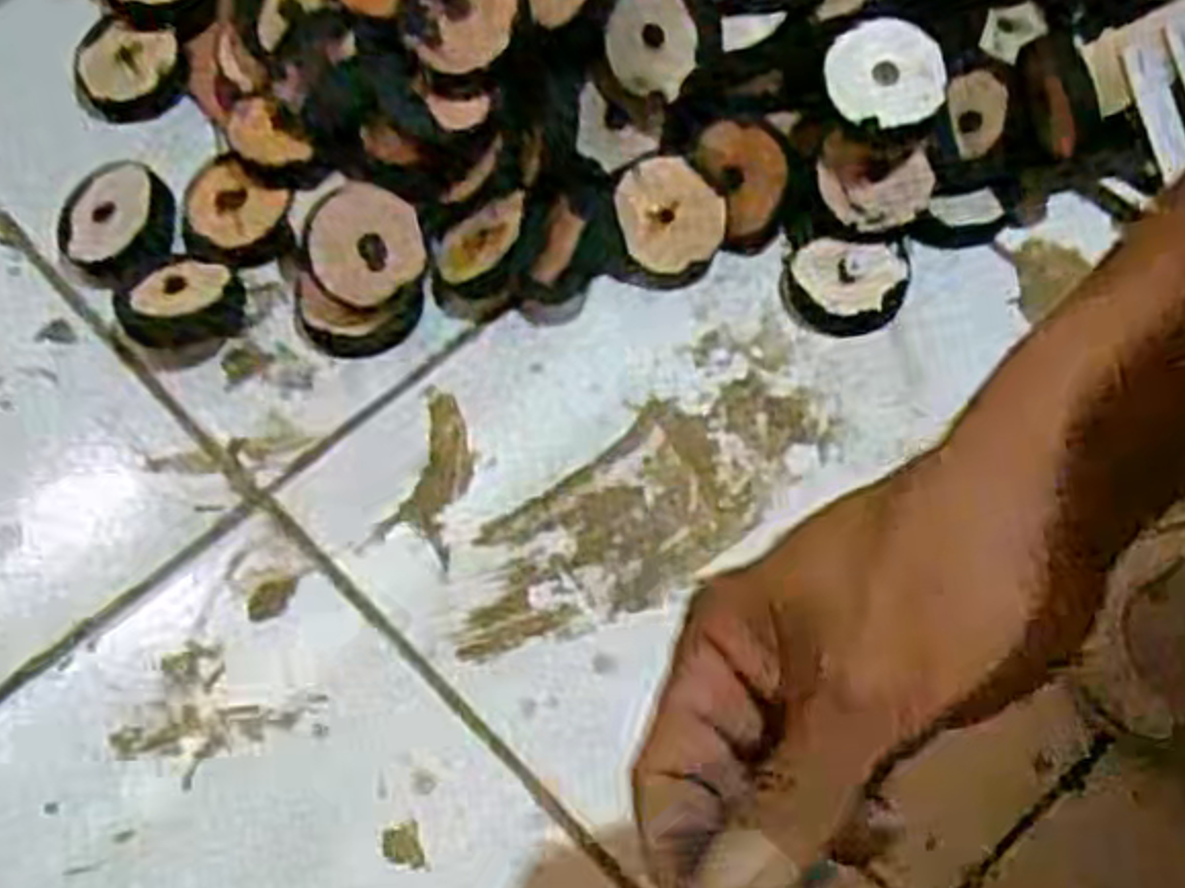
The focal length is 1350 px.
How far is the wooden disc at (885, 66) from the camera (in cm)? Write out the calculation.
Edges: (822, 74), (947, 74)
Physical span: about 5.0 cm
Span in pixels = 947 - 822 = 125 px
Distance = focal length * physical span / span in pixels = 1350 * 5.0 / 125 = 54.0 cm
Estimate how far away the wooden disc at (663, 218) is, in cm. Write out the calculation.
Edges: (670, 154), (670, 283)
Physical span: about 5.4 cm
Span in pixels = 283 - 154 = 129 px
Distance = focal length * physical span / span in pixels = 1350 * 5.4 / 129 = 56.5 cm
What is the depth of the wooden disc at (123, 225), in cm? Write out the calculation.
Edges: (116, 163), (116, 287)
Physical span: about 5.4 cm
Span in pixels = 287 - 163 = 124 px
Distance = focal length * physical span / span in pixels = 1350 * 5.4 / 124 = 58.8 cm
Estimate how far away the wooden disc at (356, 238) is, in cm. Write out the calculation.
Edges: (364, 182), (364, 311)
Physical span: about 5.3 cm
Span in pixels = 311 - 182 = 129 px
Distance = focal length * physical span / span in pixels = 1350 * 5.3 / 129 = 55.5 cm
